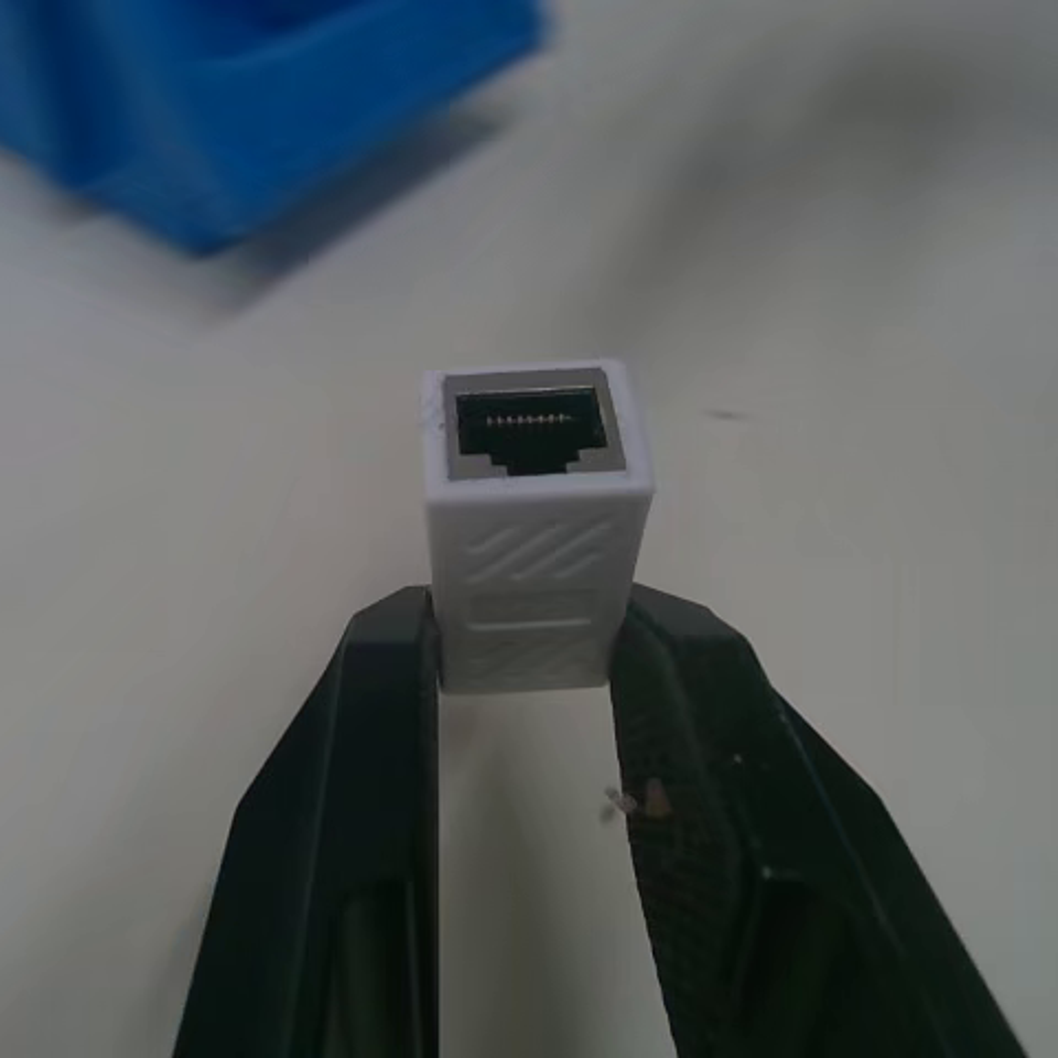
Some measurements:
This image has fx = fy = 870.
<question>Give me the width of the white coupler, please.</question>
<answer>20 mm</answer>
